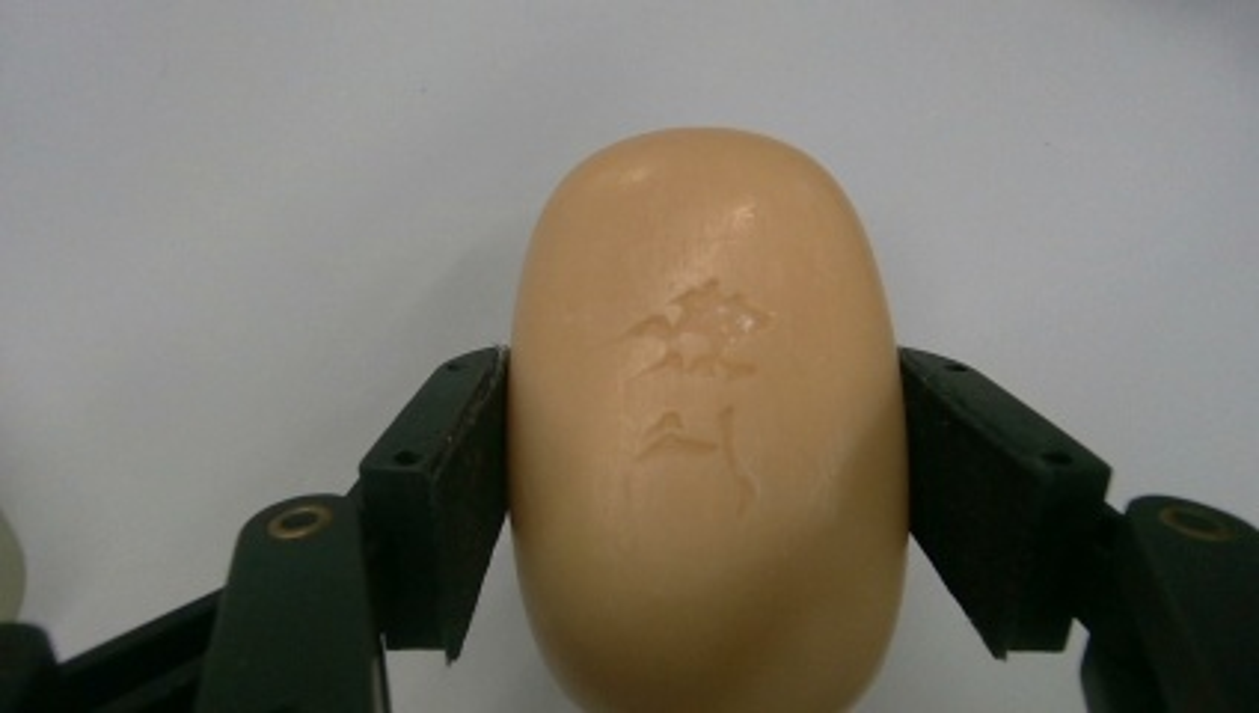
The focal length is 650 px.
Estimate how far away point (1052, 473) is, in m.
0.065
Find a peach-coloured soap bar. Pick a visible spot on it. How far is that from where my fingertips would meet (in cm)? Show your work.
Where the fingertips would meet: at (684, 399), depth ≈ 11.4 cm
Peach-coloured soap bar: at (705, 420), depth ≈ 7.9 cm
Forward = object depth - fingertip depth = 7.9 - 11.4 = -3.5 cm
Right of the fingertips ≈ 0.0 cm
Down from the fingertips ≈ 0.0 cm
Straight-line distance = √(forward² + right² + down²) = √((-3.5)² + 0.0² + 0.0²) = 3.5 cm
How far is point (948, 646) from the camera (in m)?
0.133
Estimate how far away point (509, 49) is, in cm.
18.7
